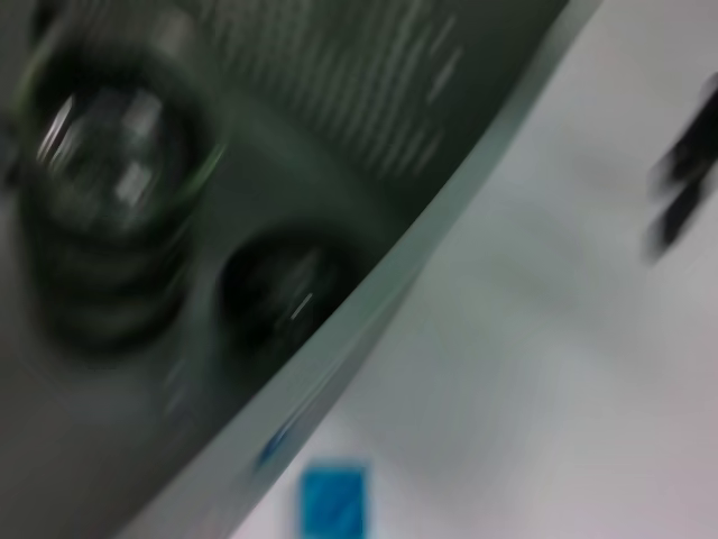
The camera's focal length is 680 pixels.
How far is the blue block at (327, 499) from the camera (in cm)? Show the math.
Physical span ≈ 3.3 cm
Edge pixels: (297, 499), (367, 499)
Span in pixels = 367 - 297 = 70 px
Distance = focal length * physical span / span in pixels = 680 * 3.3 / 70 = 32.1 cm
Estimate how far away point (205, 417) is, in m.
0.33
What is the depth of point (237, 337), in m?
0.32
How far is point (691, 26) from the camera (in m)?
0.61
